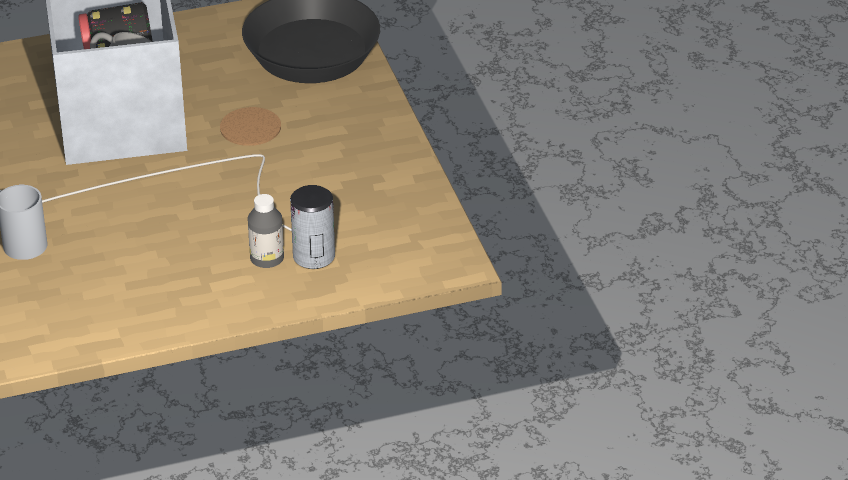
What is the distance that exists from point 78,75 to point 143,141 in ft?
0.57

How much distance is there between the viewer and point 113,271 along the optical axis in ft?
12.69

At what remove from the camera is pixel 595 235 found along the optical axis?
540.6 cm

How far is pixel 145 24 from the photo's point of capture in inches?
163.29

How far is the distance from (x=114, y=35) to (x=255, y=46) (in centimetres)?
32.7

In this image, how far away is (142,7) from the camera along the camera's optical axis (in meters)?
4.16

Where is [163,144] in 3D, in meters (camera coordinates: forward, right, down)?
(4.089, -0.429, -0.157)

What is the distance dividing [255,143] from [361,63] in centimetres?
28.1

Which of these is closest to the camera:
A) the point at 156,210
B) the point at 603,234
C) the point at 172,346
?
the point at 172,346

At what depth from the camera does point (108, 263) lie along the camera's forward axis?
12.740 feet

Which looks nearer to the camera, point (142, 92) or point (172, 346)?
point (172, 346)

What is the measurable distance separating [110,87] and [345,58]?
0.48 metres

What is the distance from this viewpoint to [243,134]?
4.13 m

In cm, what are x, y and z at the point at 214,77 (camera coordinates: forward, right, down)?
(426.5, -36.0, -27.9)

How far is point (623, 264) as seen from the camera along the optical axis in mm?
5330

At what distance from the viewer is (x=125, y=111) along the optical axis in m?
4.03

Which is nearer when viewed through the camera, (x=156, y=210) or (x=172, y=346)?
(x=172, y=346)
